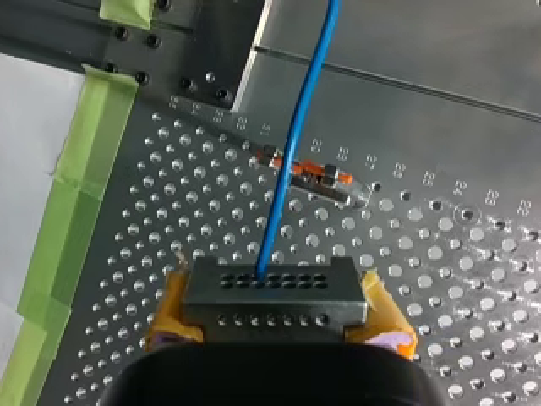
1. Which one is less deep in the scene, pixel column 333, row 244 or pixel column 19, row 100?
Pixel column 333, row 244.
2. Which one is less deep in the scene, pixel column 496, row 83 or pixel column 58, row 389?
Pixel column 496, row 83.
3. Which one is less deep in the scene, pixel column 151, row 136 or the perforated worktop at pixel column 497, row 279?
The perforated worktop at pixel column 497, row 279.
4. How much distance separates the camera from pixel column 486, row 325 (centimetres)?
Approximately 32.5 centimetres.
